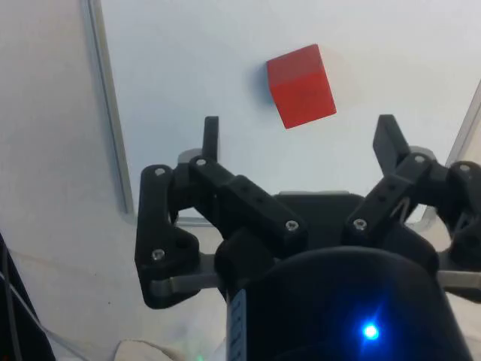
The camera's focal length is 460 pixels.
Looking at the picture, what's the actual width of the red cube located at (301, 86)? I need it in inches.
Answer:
Around 1.9 inches, I'd say.
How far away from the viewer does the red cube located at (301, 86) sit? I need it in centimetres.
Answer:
Roughly 39.0 centimetres.
